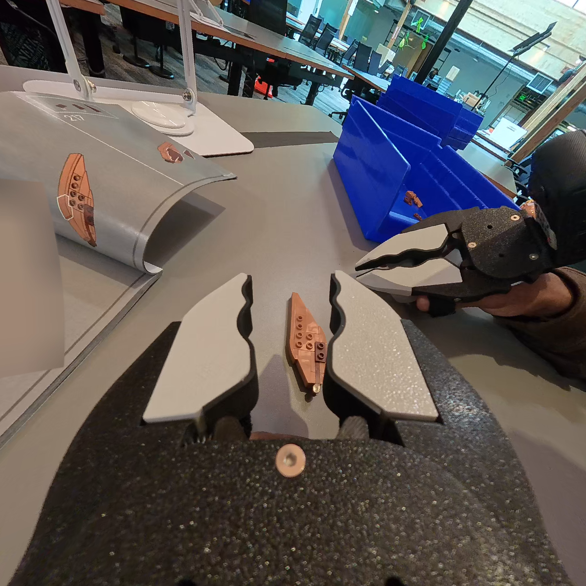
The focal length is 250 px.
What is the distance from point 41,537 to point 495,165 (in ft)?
8.329

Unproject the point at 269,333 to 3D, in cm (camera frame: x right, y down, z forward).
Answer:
(-1.9, 3.2, 19.2)

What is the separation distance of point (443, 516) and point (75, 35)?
3857mm

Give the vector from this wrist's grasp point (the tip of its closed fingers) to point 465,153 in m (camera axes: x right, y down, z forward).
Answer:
(1.151, -0.918, 1.497)

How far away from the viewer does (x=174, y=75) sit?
2773mm

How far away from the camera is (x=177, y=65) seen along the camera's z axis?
9.755 ft

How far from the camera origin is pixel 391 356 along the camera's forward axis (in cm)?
7.8

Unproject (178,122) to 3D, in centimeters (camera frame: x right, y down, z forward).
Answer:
(-15.2, -22.6, 32.6)

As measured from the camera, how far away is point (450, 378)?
0.071 metres

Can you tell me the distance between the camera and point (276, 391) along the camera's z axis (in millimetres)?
166

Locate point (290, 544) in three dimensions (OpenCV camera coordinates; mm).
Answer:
(0, 40, 40)

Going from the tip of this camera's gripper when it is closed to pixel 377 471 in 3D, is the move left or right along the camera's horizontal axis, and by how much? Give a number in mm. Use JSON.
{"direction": "right", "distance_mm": 17}

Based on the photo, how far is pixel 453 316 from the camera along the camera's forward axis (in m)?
0.302

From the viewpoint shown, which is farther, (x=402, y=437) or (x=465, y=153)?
(x=465, y=153)

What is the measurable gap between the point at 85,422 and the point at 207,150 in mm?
350

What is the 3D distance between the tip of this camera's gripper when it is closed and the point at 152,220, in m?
0.091

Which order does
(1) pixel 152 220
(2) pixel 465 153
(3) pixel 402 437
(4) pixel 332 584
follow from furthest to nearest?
(2) pixel 465 153
(1) pixel 152 220
(3) pixel 402 437
(4) pixel 332 584

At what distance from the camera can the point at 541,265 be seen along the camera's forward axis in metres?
0.193

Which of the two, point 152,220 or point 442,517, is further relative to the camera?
point 152,220

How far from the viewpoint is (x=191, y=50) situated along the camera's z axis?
0.333m

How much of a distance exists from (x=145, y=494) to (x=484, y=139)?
5.974 meters

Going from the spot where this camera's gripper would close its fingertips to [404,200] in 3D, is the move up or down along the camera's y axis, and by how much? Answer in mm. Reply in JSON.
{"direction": "up", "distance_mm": 175}

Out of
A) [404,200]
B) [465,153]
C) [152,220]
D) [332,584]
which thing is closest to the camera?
[332,584]

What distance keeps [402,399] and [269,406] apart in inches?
4.43

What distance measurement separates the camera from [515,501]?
47mm

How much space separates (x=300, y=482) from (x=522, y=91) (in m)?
7.240
